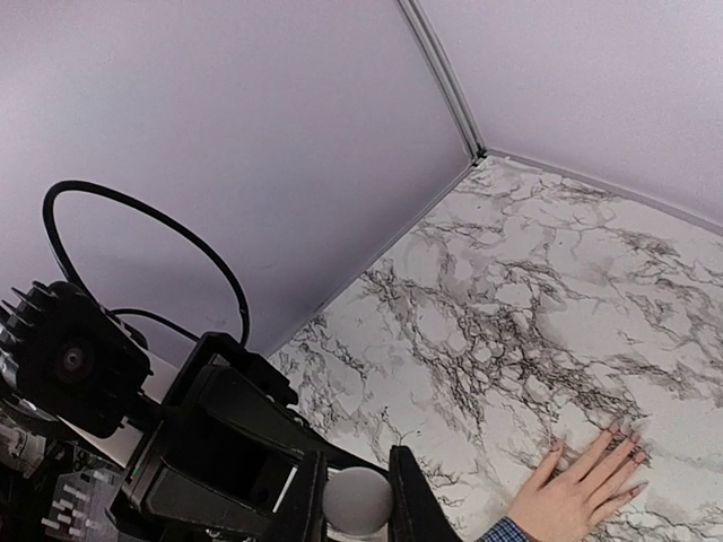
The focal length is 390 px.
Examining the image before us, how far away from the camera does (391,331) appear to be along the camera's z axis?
1.916 ft

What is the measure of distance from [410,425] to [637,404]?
0.907ft

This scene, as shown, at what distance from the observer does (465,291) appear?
558 millimetres

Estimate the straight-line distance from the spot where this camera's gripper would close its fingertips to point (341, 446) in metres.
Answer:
0.442

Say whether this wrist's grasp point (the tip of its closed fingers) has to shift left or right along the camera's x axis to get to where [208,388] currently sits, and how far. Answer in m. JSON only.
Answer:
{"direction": "left", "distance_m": 0.058}

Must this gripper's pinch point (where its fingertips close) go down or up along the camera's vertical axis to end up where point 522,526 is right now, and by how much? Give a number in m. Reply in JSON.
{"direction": "down", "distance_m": 0.191}

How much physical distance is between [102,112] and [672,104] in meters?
0.783

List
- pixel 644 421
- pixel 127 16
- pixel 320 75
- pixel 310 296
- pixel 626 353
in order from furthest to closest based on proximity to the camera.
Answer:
pixel 310 296
pixel 320 75
pixel 127 16
pixel 626 353
pixel 644 421

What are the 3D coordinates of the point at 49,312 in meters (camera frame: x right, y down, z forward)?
(-0.083, 0.012, 0.084)

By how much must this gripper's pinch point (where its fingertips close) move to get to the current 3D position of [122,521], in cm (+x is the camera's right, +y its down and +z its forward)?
(-9.4, 5.1, 2.2)

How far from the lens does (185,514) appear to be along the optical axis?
0.354 feet

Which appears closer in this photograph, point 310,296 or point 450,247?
point 450,247

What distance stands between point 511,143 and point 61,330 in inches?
30.75

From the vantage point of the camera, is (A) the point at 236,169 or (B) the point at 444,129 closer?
(A) the point at 236,169

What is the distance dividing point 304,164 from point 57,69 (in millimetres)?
434

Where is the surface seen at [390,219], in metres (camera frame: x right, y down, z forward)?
(0.077, -0.095, 0.764)

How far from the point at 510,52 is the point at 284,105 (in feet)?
1.257

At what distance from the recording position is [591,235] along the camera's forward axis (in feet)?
1.622

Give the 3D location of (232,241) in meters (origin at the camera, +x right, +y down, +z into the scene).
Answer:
(-0.199, -0.045, 0.631)

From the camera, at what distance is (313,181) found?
26.01 inches

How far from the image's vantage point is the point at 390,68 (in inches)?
25.55

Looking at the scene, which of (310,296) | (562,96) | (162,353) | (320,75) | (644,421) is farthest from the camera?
(310,296)

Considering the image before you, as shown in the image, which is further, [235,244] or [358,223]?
[358,223]

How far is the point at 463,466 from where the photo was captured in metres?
0.391

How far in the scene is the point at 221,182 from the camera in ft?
1.925

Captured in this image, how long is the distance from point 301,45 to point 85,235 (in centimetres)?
45.7

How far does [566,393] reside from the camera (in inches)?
15.01
